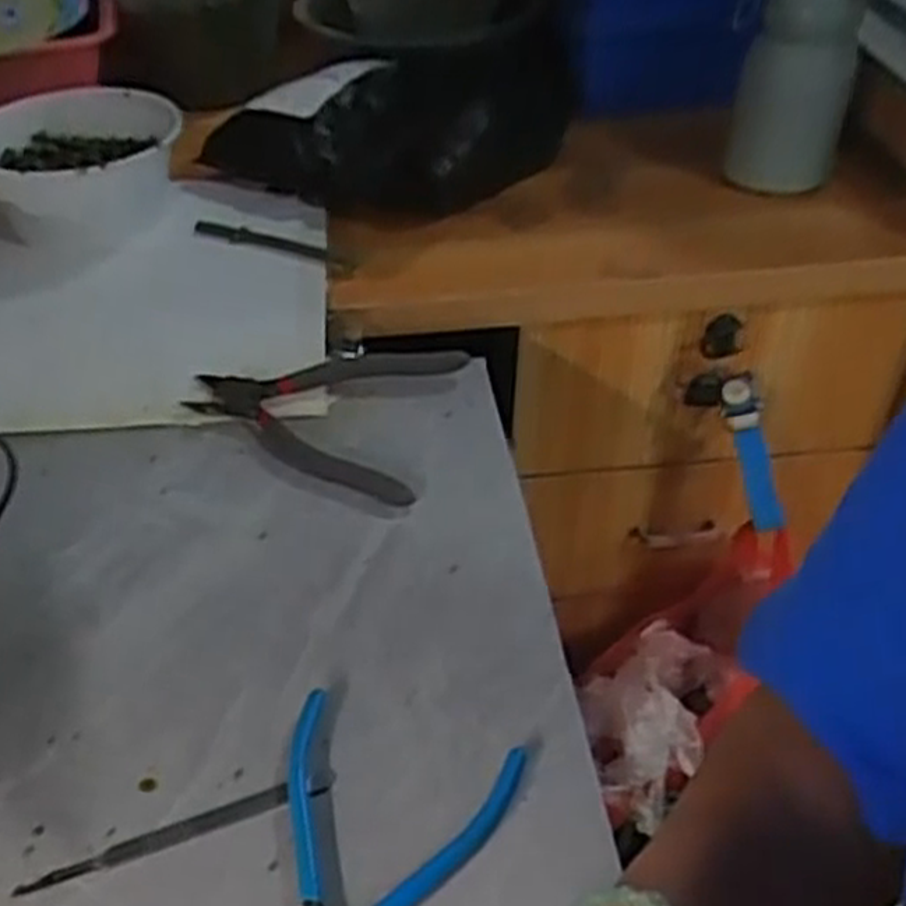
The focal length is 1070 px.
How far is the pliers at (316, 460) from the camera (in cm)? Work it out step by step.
Opposite edges: (197, 376), (447, 374)
Real size parallel to the image plane: about 15.8 cm
Size in the image = sqrt((447 - 197)^2 + (376 - 374)^2) = 250 px
Depth = focal length * real size / size in the image = 1070 * 15.8 / 250 = 67.6 cm
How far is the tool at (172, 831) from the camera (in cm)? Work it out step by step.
Opposite edges: (14, 890), (332, 778)
Real size parallel to the image plane: about 14.6 cm
Size in the image = sqrt((332 - 14)^2 + (890 - 778)^2) = 337 px
Depth = focal length * real size / size in the image = 1070 * 14.6 / 337 = 46.4 cm
